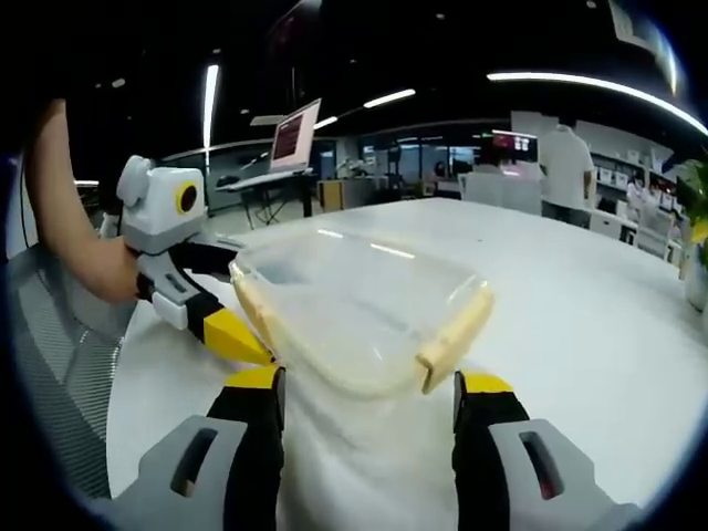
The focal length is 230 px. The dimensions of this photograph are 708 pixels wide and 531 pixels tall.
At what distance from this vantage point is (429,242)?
41.8cm

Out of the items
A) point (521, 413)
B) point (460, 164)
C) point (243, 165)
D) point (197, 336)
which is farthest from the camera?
point (243, 165)

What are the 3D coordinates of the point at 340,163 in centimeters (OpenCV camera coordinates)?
(-56.1, -260.5, 532.5)

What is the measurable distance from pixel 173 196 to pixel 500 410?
0.24m

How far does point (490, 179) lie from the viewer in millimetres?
1133

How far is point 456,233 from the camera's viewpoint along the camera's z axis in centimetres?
46.9

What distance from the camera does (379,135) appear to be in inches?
196.64

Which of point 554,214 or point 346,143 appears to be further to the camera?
point 346,143

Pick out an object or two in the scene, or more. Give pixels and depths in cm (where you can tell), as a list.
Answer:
- grey mesh chair [55, 376]
- container [349, 304]
- laptop [293, 135]: 71.5 cm

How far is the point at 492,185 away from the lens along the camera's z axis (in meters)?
1.13

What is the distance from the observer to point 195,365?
0.492 ft

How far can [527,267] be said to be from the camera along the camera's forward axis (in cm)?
29.9

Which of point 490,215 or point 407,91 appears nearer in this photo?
point 490,215

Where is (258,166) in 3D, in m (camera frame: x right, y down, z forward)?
(-2.568, -2.525, 4.951)

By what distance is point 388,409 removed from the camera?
12.4 cm

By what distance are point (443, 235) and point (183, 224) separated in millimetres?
449

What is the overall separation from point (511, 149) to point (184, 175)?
3.30m

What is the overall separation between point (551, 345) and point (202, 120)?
5759mm
